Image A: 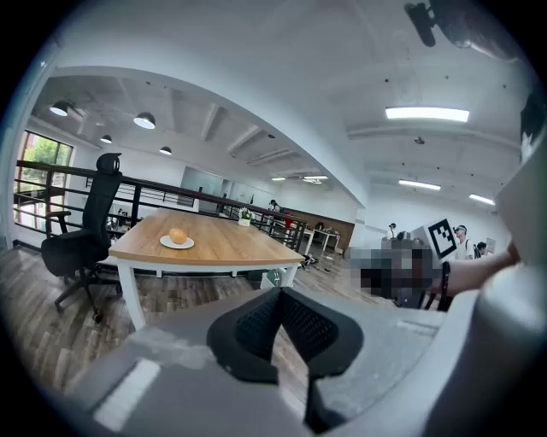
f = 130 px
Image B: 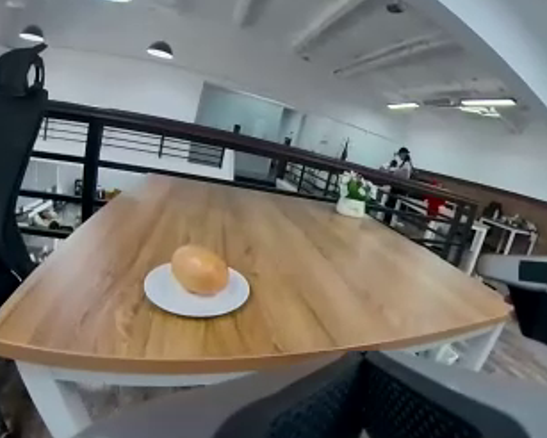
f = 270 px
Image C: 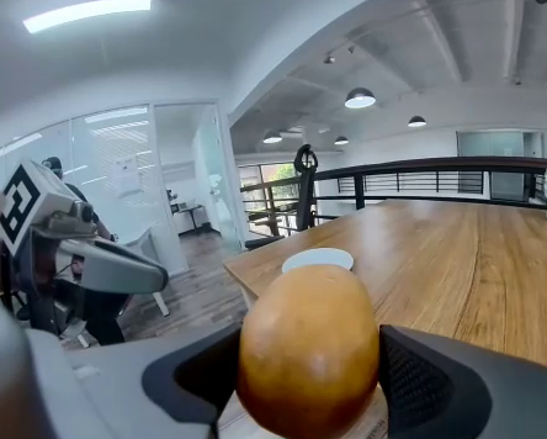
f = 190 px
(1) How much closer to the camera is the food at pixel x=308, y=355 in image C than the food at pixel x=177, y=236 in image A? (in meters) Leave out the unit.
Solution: 0.42
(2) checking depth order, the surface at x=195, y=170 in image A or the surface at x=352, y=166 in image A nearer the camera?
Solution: surface at x=352, y=166 in image A
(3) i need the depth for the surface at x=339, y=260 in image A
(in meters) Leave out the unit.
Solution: 3.79
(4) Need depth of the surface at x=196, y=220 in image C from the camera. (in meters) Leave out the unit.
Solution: 5.23
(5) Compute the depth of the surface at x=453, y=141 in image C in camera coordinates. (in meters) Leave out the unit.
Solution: 3.65
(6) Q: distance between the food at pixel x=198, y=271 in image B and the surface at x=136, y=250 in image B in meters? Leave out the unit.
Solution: 0.19
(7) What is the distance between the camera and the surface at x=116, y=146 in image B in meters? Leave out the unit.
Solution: 5.67
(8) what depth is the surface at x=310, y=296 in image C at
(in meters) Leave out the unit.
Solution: 0.07
